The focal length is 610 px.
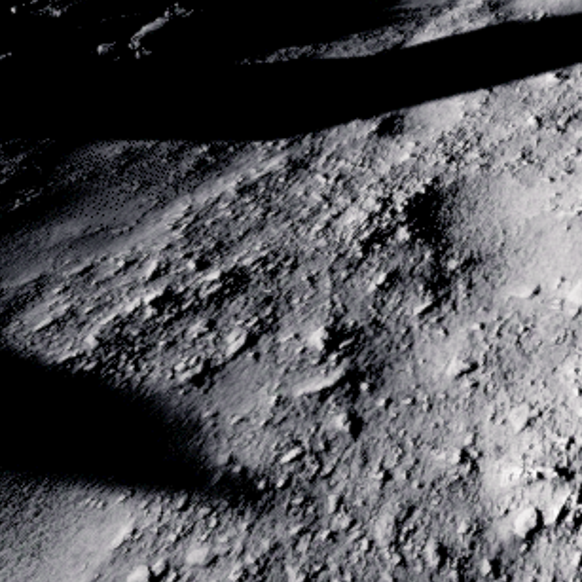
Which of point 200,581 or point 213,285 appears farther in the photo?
point 213,285

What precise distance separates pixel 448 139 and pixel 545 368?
196cm

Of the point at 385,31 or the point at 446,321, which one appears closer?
the point at 446,321

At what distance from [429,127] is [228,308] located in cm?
179

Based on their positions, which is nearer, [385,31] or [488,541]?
[488,541]

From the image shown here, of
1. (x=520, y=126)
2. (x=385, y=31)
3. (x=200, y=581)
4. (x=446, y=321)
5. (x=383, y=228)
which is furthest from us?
(x=385, y=31)

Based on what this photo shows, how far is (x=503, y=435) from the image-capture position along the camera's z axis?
165 cm

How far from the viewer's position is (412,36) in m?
6.05

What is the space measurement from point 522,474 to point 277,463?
0.72m

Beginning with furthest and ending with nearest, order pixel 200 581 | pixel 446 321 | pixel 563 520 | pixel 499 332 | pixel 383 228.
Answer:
pixel 383 228 → pixel 446 321 → pixel 499 332 → pixel 200 581 → pixel 563 520

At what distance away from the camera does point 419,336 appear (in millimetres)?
2137

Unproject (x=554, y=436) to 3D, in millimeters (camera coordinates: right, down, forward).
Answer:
(701, 385, 1545)

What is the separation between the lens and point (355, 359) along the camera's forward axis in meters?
2.17

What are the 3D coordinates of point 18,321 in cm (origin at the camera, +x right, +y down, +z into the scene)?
(-132, 14, 325)

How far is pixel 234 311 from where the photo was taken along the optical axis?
270cm

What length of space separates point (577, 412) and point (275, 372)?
1.07 metres

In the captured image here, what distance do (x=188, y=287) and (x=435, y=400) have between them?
5.00 feet

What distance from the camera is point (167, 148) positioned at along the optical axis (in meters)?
5.00

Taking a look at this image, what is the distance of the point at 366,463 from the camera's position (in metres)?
1.76

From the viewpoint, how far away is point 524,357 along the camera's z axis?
183cm

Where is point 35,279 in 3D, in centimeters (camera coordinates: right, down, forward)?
(-139, -8, 362)

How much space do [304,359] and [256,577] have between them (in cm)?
83

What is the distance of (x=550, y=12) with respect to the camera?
4458mm
